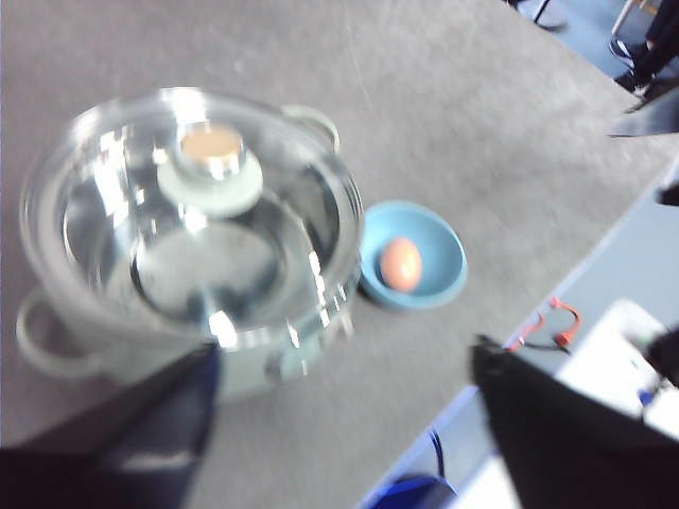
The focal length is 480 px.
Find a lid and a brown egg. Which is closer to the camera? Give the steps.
Lid: at (189, 209), depth ≈ 33.2 cm
Brown egg: at (401, 260), depth ≈ 49.1 cm
Comparison: 33.2 < 49.1
Closer to the camera: lid
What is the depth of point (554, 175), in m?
0.671
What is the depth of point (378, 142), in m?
0.633
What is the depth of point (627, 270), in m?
1.713
